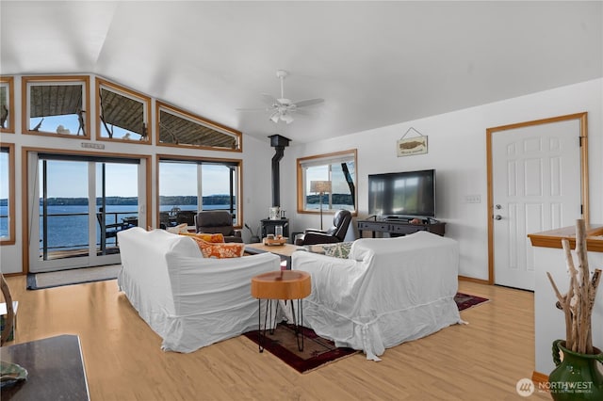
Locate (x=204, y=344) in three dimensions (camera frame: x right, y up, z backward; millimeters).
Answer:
(-749, -1114, -2729)

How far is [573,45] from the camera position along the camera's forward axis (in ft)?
10.6

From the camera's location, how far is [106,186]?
20.6 feet

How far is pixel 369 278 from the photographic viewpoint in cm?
251

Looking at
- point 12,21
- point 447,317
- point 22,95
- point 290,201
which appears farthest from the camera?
point 290,201

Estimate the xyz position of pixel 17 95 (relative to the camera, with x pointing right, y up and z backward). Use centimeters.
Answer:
(-449, 166, -557)

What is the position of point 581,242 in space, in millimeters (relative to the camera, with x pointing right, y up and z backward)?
(1279, -191, -1605)

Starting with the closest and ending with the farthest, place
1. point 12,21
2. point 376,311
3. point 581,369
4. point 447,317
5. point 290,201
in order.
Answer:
point 581,369 → point 376,311 → point 447,317 → point 12,21 → point 290,201

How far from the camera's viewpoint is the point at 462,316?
3.36 m

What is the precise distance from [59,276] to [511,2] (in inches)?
259

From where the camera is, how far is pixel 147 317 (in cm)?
323

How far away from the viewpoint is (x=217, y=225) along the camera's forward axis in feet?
20.2

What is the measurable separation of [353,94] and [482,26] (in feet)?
6.61

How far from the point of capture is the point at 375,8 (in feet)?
10.3

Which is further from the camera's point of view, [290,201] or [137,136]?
[290,201]

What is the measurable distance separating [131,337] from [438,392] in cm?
240

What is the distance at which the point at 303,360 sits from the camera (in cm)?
245

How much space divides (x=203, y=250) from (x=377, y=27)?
2.66 meters

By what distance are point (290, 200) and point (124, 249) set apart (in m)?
4.49

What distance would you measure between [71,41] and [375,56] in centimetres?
399

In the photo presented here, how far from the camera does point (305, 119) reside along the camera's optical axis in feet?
20.4

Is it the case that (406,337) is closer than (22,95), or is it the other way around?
(406,337)
